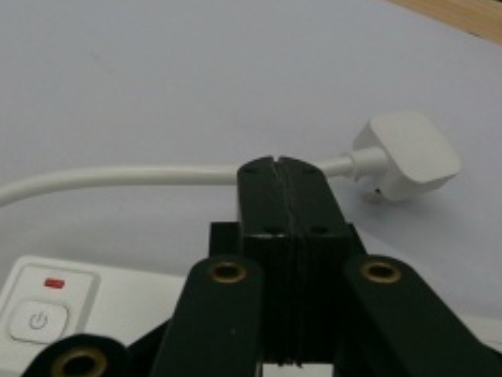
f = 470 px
between the plug near (403,156) and the power button near (37,319), the smaller one irl is the power button.
Since the power strip near (63,298) won't move, the plug near (403,156) must go to the left in the image to meet it.
Since the power button near (37,319) won't move, the plug near (403,156) must go to the left in the image to meet it.
Vertical direction in the photo, the power strip near (63,298) to the plug near (403,156): up.
The plug near (403,156) is the target; the vertical direction the power button near (37,319) needs to travel in the image is up.
